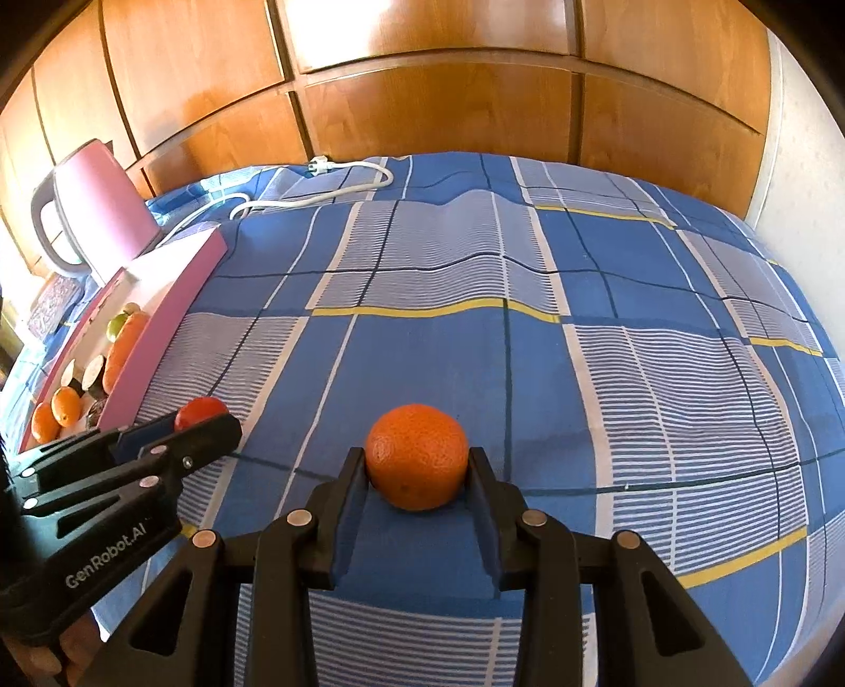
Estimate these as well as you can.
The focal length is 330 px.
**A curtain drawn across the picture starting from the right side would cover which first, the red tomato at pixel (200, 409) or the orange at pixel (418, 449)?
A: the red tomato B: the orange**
B

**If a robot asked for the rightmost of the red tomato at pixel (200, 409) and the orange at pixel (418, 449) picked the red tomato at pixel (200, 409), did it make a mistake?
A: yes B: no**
A

